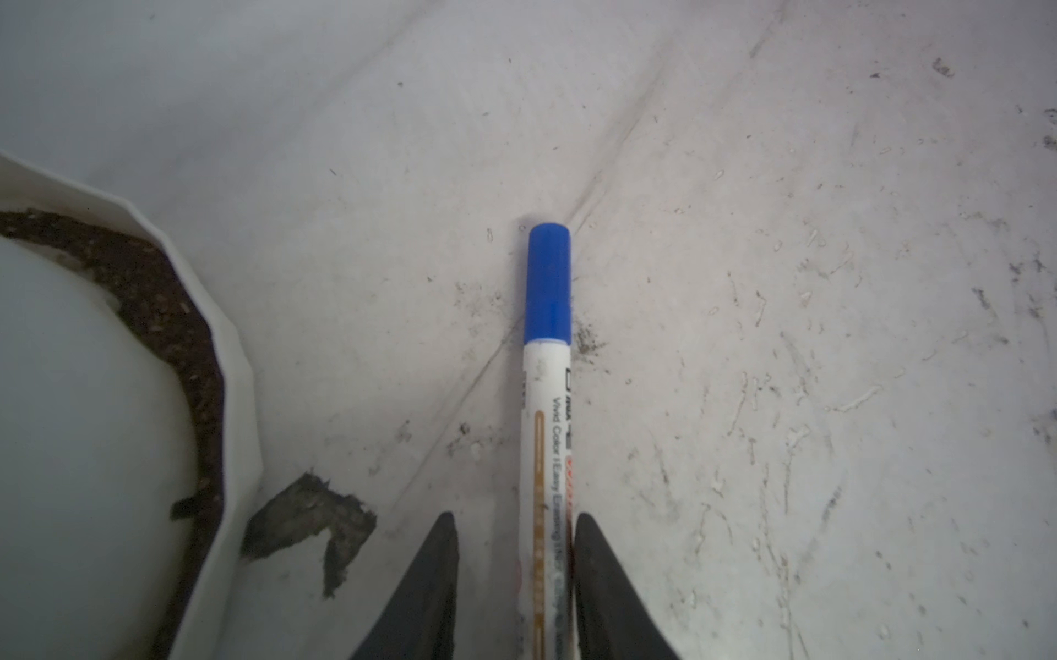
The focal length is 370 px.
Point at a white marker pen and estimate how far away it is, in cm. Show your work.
Pixel: (545, 532)
Edge pixels: (521, 441), (570, 441)
Size in pixels = 570 - 521 = 49 px
Actual size ~ 1.3 cm
Depth = focal length * actual size / size in pixels = 370 * 1.3 / 49 = 9.8 cm
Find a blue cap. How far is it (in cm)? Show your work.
Pixel: (548, 296)
Edge pixels: (547, 338), (551, 223)
Size in pixels = sqrt((551 - 547)**2 + (338 - 223)**2) = 115 px
Actual size ~ 3.4 cm
Depth = focal length * actual size / size in pixels = 370 * 3.4 / 115 = 10.9 cm
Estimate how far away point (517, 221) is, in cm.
12.5
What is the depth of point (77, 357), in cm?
7.0
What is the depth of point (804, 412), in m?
0.119
